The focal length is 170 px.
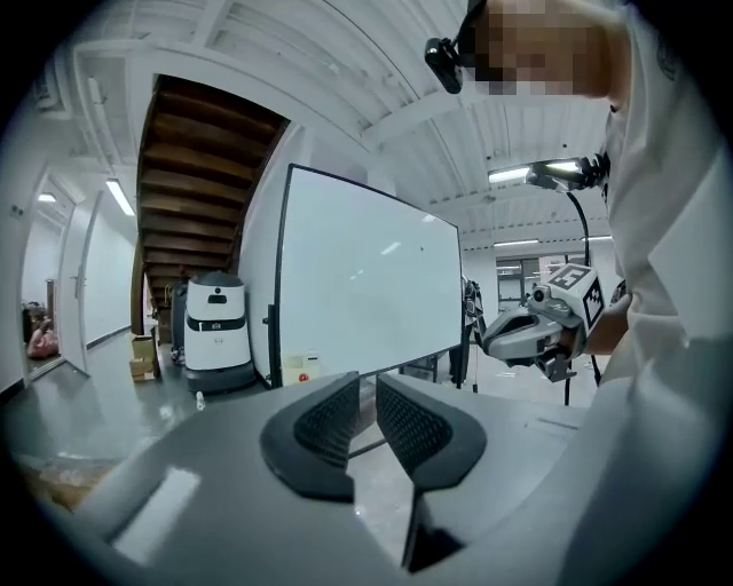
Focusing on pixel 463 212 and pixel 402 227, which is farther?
pixel 463 212

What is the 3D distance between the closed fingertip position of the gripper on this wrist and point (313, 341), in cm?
56.4

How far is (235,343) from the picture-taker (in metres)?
1.311

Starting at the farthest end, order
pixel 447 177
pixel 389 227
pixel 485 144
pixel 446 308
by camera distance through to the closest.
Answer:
pixel 447 177
pixel 485 144
pixel 446 308
pixel 389 227

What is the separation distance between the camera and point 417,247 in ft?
3.101

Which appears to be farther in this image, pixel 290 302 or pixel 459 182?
pixel 459 182

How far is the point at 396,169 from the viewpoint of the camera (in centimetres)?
206.5

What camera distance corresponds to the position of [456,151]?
5.358 feet

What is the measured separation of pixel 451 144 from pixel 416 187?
0.944 metres

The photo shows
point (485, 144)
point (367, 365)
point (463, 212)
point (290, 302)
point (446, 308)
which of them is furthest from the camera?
point (463, 212)

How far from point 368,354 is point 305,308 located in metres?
0.345

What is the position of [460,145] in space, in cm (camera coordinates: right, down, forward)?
(111.8, -168.2, 153.2)

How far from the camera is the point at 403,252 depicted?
2.906 feet

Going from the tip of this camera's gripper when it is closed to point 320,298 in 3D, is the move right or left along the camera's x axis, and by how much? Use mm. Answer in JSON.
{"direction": "left", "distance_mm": 182}

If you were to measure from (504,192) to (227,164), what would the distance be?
3.734m

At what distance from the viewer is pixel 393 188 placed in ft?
5.954

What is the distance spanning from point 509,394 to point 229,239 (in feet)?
13.096

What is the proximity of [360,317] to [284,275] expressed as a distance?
350 millimetres

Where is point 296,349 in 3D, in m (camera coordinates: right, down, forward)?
(-0.251, 0.221, 0.578)

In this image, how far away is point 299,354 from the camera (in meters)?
0.517

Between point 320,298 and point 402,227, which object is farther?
point 402,227

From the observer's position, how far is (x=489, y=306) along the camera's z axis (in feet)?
14.782

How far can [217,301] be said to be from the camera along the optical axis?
1209 mm

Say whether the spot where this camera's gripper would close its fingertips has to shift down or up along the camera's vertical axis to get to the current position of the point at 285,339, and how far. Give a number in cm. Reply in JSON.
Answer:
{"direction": "down", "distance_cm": 12.6}

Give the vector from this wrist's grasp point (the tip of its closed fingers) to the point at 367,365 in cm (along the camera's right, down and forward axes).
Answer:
(-0.3, 29.2, 62.1)

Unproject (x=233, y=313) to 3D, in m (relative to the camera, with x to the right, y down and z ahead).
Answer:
(-1.202, 0.223, 1.333)

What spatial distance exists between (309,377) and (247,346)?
4.613 ft
